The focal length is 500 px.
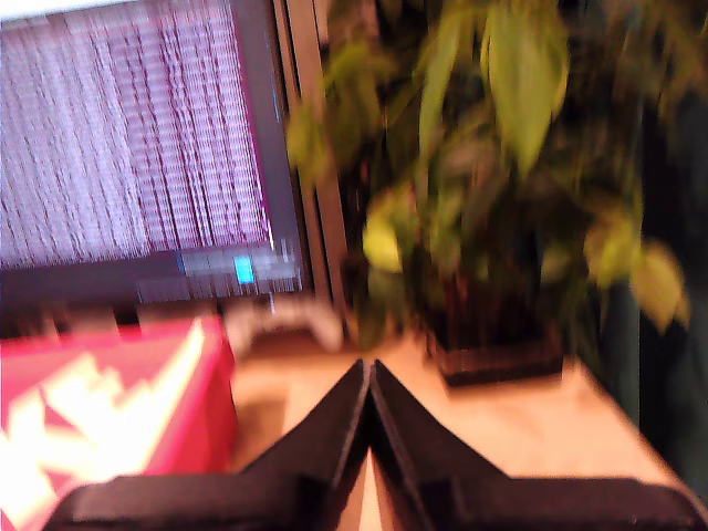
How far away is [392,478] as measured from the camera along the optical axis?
0.306 feet

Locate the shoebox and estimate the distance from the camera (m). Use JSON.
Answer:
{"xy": [112, 410], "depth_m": 0.367}

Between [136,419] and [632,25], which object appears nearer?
[136,419]

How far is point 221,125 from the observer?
1.532 ft

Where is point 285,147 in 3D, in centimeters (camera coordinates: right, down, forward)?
(-7.0, -11.0, 46.9)

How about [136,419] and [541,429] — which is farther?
[541,429]

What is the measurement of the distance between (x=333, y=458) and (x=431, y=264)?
0.420m

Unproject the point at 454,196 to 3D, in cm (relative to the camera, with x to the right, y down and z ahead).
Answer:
(8.2, -6.0, 43.9)

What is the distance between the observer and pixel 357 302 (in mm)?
573

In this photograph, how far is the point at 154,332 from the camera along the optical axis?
469mm

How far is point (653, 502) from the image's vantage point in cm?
5.4

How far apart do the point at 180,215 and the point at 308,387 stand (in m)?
0.229

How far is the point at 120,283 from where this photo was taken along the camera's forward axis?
523 millimetres

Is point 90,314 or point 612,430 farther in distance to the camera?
point 90,314

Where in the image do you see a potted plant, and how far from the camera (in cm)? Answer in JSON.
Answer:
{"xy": [498, 221], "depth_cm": 46.1}

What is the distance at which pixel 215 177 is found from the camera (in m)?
0.482

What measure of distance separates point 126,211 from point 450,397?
37.3cm

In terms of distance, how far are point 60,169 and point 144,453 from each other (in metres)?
0.315

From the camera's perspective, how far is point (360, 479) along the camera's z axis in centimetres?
10.9
